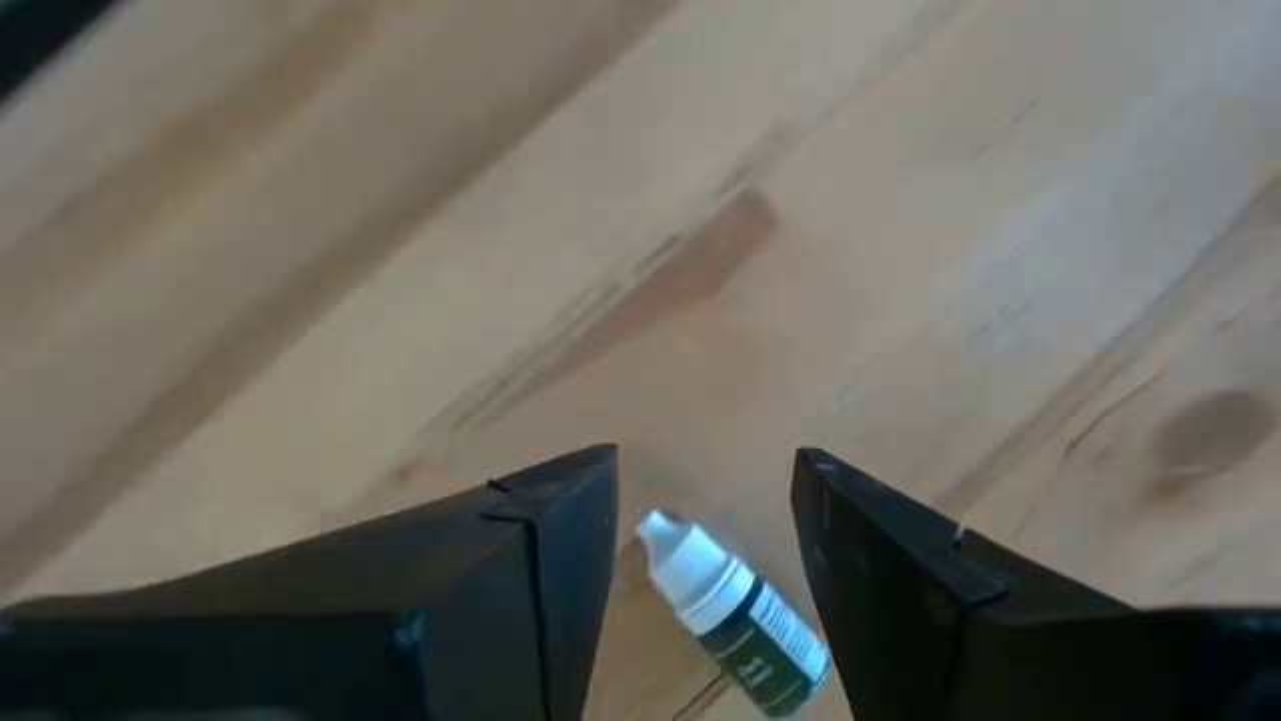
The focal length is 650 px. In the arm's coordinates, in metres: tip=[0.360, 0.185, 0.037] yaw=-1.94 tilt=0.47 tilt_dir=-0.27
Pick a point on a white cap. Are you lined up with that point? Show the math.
White cap: pixel (695, 569)
Going straight down, the gripper lands at: (708, 459)
Offset right in the image ~ -0.003 m
Offset up in the image ~ -0.022 m
Image right, in the arm's axes = (cos(yaw), sin(yaw)) = (cos(-1.94), sin(-1.94)) = (-0.361, -0.933)
Image up, in the arm's axes = (-sin(yaw), cos(yaw)) = (0.933, -0.361)
Move = offset right * image right + offset up * image up = -0.003 * (-0.361, -0.933) + (-0.022) * (0.933, -0.361) = (-0.019, 0.011) m
Goal = tip + move = (0.360, 0.185) + (-0.019, 0.011) = (0.341, 0.196) m
Distance to move = sqrt((-0.019)**2 + 0.011**2) = 0.022 m
Lined up (within 0.02 m)? 0.022 >= 0.02, so no
